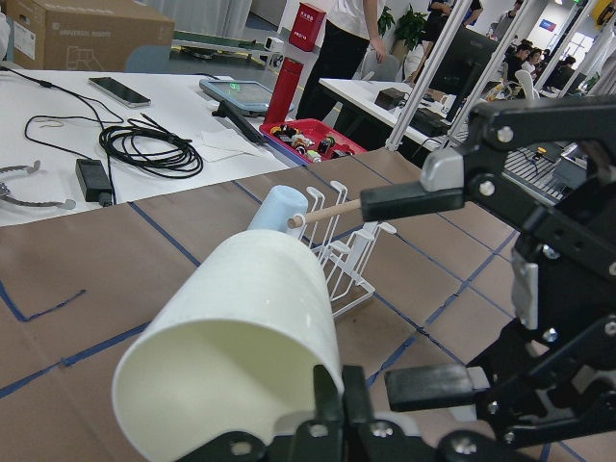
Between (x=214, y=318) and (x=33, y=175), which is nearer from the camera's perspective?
(x=214, y=318)

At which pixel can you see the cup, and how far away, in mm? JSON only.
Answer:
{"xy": [232, 366], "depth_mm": 197}

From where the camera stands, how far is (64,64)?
8.514ft

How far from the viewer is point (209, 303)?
0.145 m

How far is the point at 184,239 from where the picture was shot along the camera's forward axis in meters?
0.722

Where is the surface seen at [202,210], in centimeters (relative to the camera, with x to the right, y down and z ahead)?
(-19.5, -4.1, 80.5)

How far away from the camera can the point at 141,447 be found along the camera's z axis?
16.3 cm

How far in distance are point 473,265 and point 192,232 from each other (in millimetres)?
636

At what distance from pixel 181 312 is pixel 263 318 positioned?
29 mm

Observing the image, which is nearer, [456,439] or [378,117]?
[456,439]

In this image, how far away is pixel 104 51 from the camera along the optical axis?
9.053ft

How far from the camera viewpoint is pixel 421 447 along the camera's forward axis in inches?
4.47

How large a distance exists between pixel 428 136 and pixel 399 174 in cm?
81.6

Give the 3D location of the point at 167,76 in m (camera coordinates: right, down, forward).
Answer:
(-0.472, -0.519, 1.480)

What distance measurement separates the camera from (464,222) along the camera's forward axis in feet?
3.968

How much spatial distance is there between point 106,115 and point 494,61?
4.761ft

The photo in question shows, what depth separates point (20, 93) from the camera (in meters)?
1.048

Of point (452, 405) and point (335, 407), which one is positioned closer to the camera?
point (335, 407)
